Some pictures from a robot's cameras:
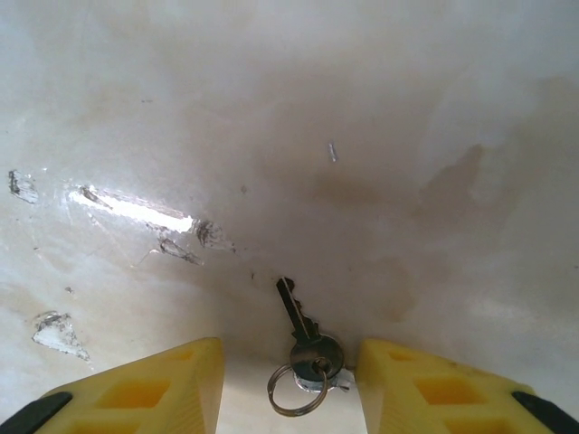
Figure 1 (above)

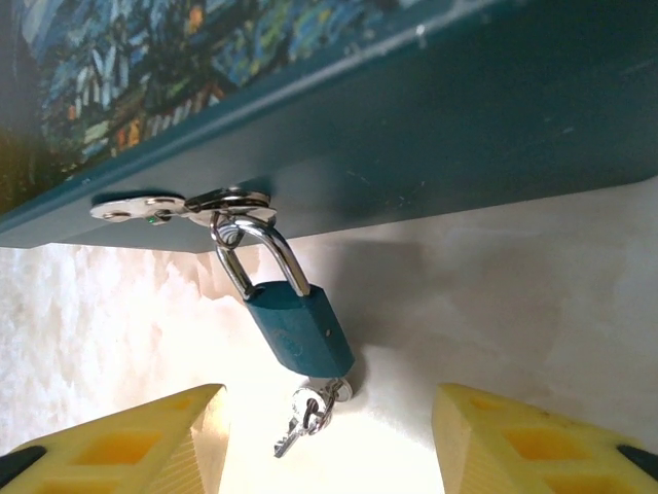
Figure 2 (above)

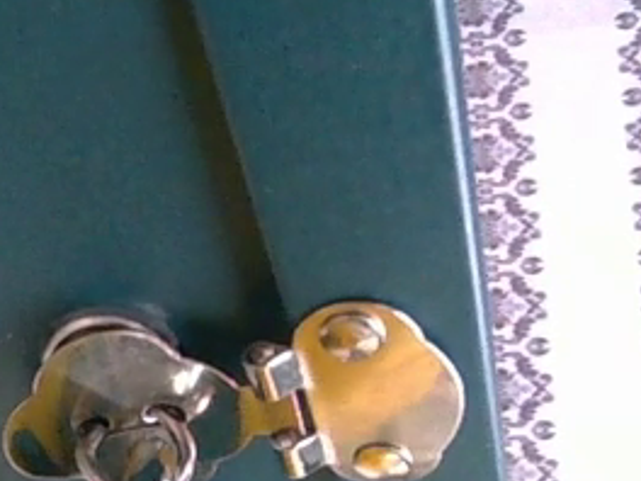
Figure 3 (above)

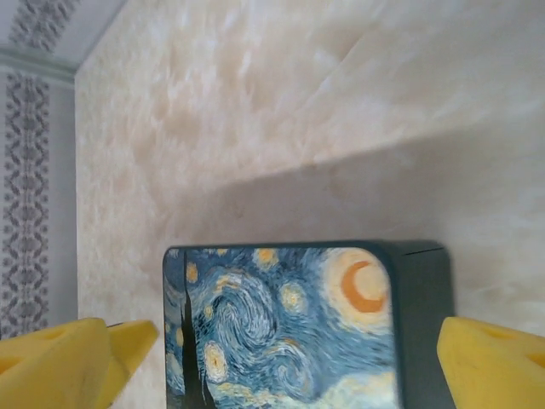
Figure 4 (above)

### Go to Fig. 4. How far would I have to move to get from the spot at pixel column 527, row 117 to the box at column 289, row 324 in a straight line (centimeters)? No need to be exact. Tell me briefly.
Roughly 15 centimeters in a straight line.

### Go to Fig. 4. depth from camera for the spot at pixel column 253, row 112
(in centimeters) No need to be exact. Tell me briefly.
Maybe 29 centimeters.

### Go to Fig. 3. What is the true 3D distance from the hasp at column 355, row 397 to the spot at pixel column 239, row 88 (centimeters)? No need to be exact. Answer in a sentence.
The distance is about 3 centimeters.

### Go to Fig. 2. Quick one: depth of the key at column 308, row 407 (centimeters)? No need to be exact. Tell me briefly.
Somewhere near 12 centimeters.

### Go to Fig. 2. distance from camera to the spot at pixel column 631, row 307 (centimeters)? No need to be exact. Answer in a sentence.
It's roughly 8 centimeters from the lens.

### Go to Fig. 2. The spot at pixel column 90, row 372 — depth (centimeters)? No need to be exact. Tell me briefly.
Estimated at 23 centimeters.

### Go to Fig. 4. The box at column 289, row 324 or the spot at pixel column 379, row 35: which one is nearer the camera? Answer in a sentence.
The box at column 289, row 324 is in front.

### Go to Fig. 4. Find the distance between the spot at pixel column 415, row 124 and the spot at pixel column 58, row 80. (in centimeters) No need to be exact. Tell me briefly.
Best guess: 77 centimeters.

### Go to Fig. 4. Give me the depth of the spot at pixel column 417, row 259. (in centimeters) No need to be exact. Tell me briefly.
Estimated at 15 centimeters.

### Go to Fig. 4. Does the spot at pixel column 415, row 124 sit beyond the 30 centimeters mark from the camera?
Nope

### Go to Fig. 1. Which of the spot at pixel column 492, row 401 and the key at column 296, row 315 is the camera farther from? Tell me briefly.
The key at column 296, row 315, by depth.

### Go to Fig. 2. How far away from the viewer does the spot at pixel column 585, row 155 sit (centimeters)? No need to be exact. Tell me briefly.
Maybe 7 centimeters.

